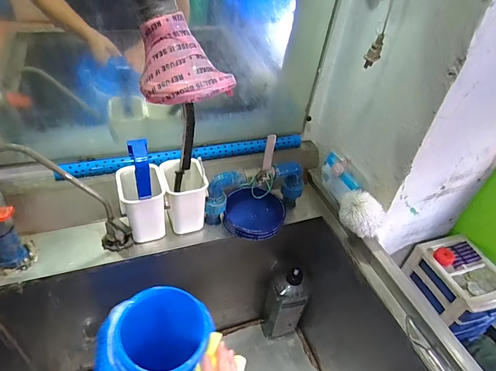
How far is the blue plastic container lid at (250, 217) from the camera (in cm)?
66.8
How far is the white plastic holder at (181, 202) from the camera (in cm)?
62.2
